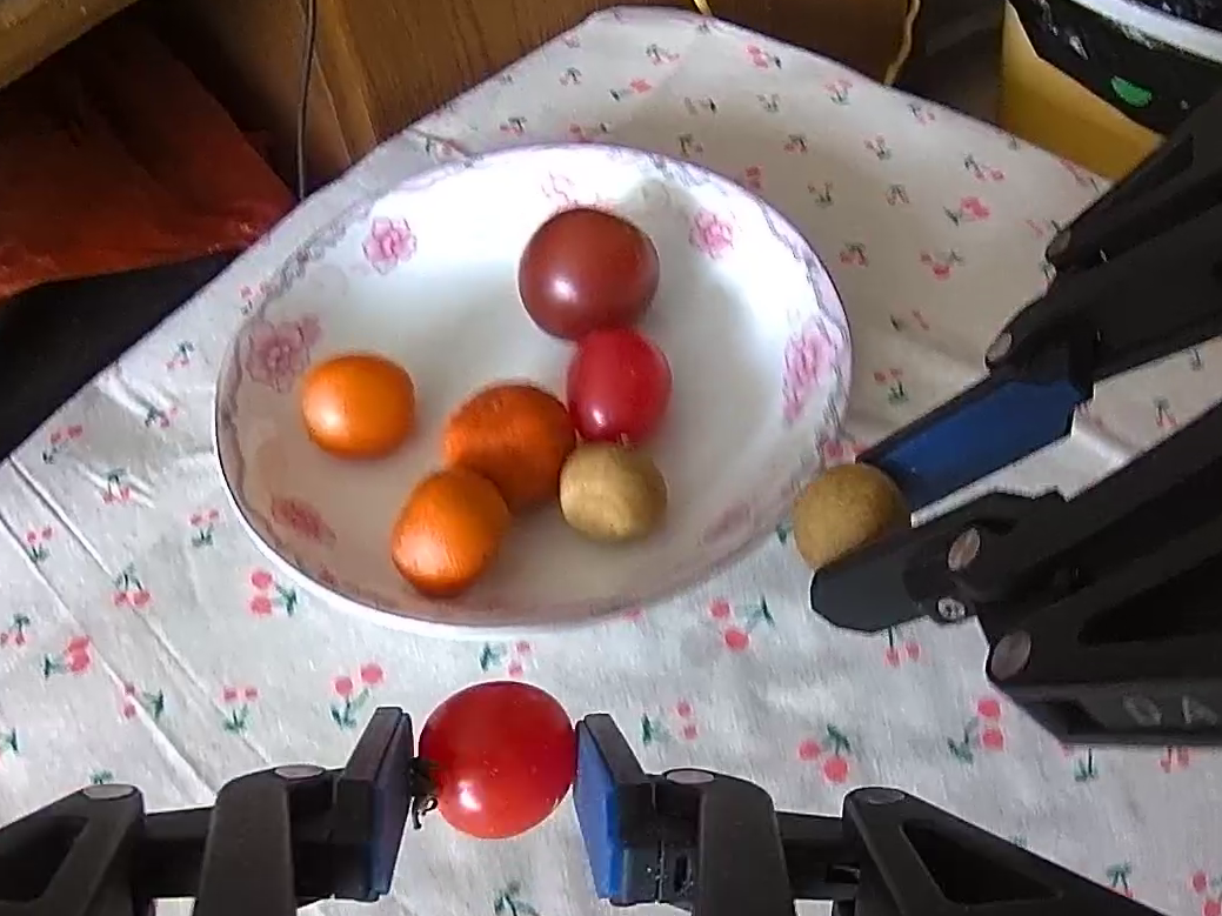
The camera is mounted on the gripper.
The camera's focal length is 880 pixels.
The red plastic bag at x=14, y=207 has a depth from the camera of 31.2 centimeters.
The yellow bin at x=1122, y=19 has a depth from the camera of 34.0 centimeters.
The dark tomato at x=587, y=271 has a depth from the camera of 23.5 centimeters.
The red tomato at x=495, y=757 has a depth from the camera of 14.2 centimeters.
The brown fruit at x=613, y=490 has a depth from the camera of 20.5 centimeters.
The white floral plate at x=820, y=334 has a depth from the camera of 21.9 centimeters.
